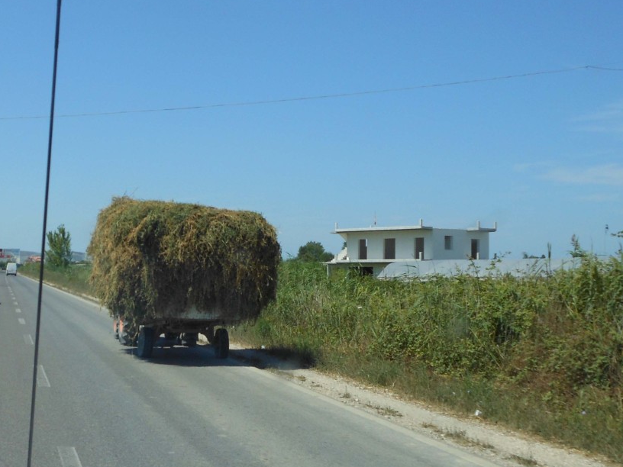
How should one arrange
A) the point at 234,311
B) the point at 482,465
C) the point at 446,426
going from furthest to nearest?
the point at 234,311 > the point at 446,426 > the point at 482,465

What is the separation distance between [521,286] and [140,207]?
294 inches

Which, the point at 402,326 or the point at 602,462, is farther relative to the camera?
the point at 402,326

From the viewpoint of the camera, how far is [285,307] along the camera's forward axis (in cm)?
1976

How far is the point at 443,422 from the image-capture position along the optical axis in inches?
389

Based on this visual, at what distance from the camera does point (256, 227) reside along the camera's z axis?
15240mm

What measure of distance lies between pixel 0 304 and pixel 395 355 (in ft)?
85.1

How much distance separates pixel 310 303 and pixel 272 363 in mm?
3405

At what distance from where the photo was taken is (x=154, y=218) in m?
14.4

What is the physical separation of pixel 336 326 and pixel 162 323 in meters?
3.97

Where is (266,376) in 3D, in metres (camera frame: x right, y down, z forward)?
(-0.82, 2.63, 13.64)

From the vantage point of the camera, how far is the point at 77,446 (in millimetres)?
7763

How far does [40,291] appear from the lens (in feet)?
15.5

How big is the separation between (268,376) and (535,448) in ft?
20.1

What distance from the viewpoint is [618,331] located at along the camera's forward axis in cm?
995

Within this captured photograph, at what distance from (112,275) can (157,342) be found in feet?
10.6

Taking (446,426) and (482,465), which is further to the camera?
(446,426)

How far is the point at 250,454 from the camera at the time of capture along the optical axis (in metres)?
7.72

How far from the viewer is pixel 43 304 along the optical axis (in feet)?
109

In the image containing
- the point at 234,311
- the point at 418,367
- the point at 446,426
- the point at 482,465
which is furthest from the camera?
the point at 234,311

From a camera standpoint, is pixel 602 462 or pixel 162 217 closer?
pixel 602 462

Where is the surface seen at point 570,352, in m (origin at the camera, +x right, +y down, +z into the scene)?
(3.55, 1.63, 10.28)

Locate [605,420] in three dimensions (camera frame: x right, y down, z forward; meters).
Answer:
(3.48, 2.21, 8.91)
